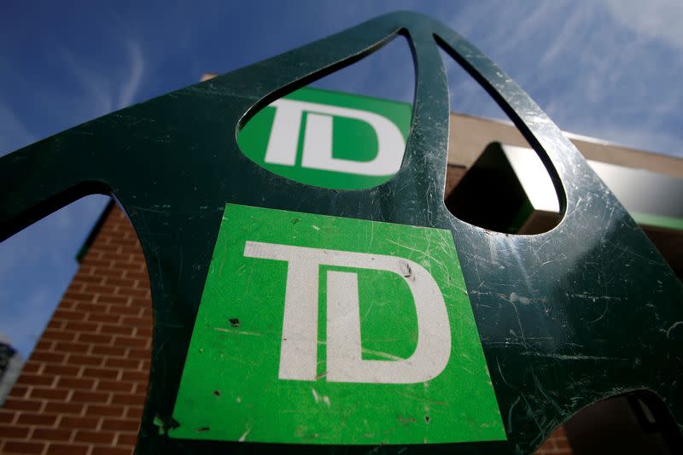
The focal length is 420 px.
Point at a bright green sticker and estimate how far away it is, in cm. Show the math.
Position in the image: (334, 337)
Endpoints: (198, 322), (482, 352)
Size in pixels = sqrt((482 - 198)^2 + (352 - 322)^2) = 286 px
True size ≈ 15.0 cm
Depth = focal length * true size / size in pixels = 420 * 15.0 / 286 = 22.0 cm
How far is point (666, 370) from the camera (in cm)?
24.9
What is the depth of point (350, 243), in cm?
25.8
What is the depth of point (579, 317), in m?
0.261
